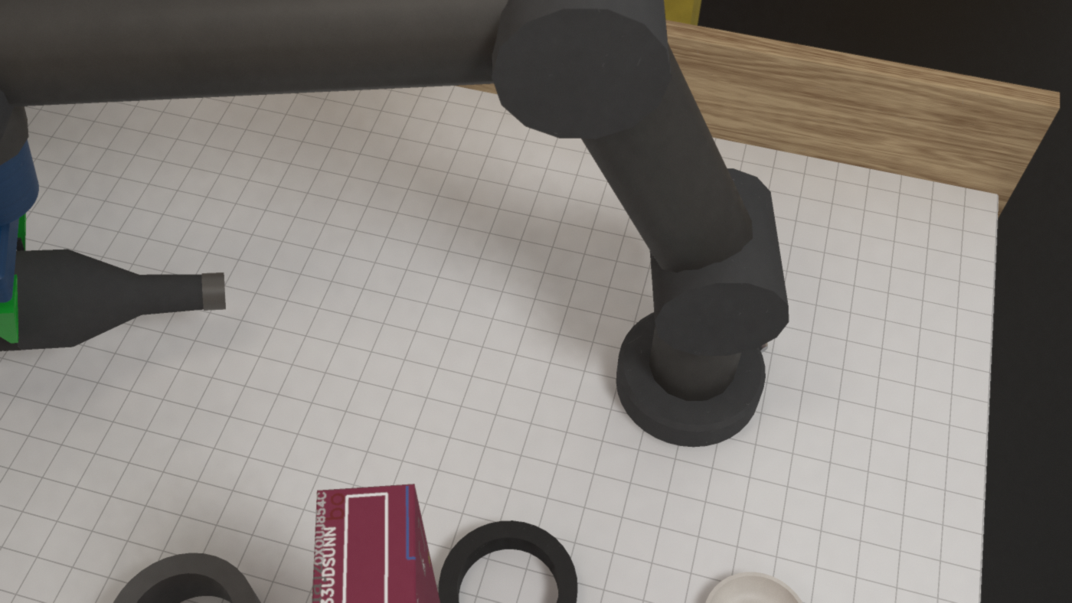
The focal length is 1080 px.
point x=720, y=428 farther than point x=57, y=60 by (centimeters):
28.1
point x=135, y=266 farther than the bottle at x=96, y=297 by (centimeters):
18.5
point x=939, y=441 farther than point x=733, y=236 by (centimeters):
17.9
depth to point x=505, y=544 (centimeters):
83.6
